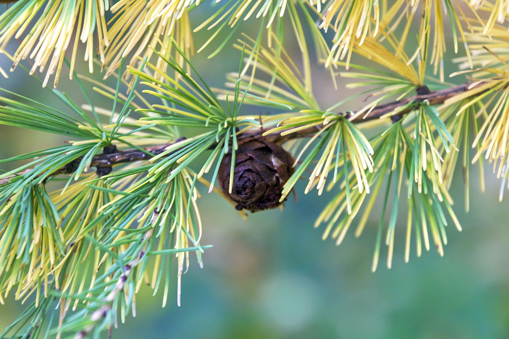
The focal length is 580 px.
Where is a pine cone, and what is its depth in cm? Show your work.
Pixel: (256, 174)
Edge pixels: (235, 207), (279, 145)
Apparent size = √((279 − 235)² + (207 − 145)²) = 76 px
Actual size ≈ 2.2 cm
Depth = focal length × actual size ÷ apparent size = 580 × 2.2 ÷ 76 = 16.8 cm
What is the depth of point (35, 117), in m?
0.159
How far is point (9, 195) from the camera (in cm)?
15.6
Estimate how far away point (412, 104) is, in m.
0.174
